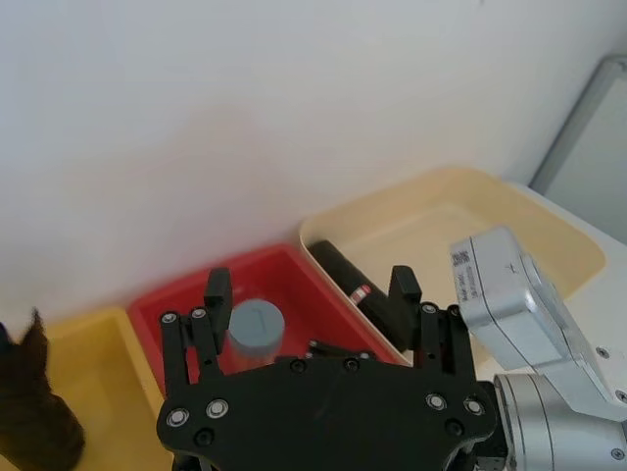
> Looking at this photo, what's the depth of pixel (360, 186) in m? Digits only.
0.518
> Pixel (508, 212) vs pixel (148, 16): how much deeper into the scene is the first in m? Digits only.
0.326
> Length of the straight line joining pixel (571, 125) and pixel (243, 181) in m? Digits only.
0.729
